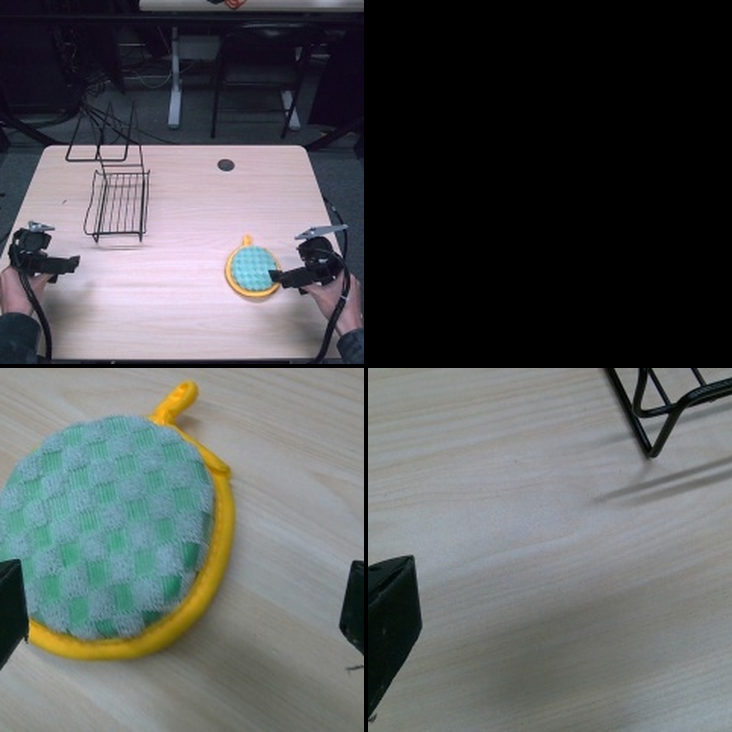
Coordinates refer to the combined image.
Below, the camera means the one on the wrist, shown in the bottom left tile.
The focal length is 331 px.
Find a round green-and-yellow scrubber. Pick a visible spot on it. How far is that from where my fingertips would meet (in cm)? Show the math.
Where the fingertips would meet: at (180, 568), depth: about 11.2 cm
Round green-and-yellow scrubber: at (109, 528), depth: about 14.1 cm
Ahead = object depth - fingertip depth = 14.1 - 11.2 = 2.9 cm
Right of the fingertips: about -2.8 cm
Down from the fingertips: about -1.6 cm
Distance = sqrt(ahead^2 + right^2 + down^2) = sqrt(2.9^2 + (-2.8)^2 + (-1.6)^2) = 4.3 cm
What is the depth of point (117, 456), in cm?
15.0
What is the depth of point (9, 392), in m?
0.216
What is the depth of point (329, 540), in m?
0.156
